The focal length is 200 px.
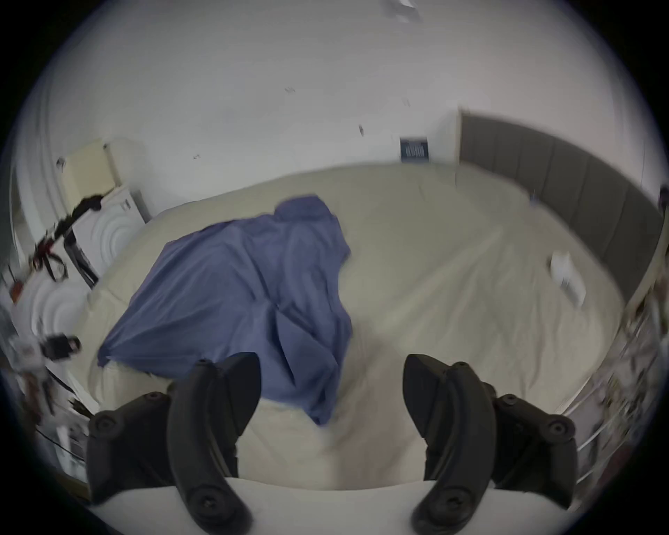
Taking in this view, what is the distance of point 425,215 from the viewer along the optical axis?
472 mm

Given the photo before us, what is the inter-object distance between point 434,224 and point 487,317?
267 mm

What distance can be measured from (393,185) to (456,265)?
42.5 cm

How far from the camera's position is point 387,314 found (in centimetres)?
28.8

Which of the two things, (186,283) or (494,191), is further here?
(494,191)

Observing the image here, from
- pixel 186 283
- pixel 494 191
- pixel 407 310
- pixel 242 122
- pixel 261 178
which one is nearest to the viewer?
pixel 407 310

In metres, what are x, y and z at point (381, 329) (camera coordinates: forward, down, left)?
(0.271, 0.088, -0.066)

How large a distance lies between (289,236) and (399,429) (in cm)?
41.4

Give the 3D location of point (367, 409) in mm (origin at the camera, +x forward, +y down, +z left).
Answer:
(193, 167, -39)

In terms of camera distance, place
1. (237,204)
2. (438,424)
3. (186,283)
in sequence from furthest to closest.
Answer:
1. (237,204)
2. (186,283)
3. (438,424)

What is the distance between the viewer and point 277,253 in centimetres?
40.8

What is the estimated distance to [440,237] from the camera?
0.403 meters

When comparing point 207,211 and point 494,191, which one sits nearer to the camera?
point 494,191

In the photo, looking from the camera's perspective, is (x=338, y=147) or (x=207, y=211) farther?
(x=338, y=147)

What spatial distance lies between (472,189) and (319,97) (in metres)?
0.848

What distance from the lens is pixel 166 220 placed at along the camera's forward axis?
2.759ft

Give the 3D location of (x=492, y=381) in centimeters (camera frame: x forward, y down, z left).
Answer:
(18.2, 15.3, -21.3)

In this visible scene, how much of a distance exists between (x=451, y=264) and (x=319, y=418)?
33.9 centimetres

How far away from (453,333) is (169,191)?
161.9 cm

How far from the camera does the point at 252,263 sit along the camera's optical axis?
14.88 inches

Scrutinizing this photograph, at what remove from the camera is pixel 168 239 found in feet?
2.020

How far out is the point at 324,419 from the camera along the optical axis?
0.175m

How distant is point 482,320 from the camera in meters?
0.251
